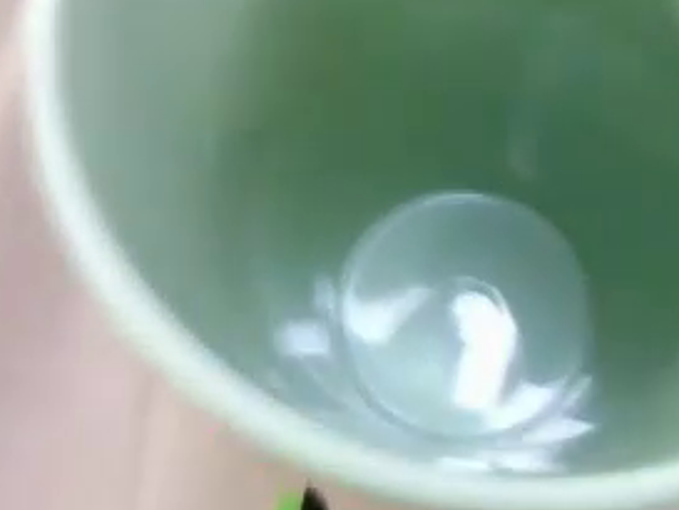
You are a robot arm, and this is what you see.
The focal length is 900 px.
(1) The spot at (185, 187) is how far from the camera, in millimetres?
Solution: 101
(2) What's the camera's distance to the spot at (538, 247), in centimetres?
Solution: 19.9
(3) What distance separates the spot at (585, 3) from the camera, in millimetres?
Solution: 132
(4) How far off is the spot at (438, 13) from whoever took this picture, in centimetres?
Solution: 14.0
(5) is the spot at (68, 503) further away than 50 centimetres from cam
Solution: No.
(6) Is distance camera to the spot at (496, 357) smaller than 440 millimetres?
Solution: Yes.
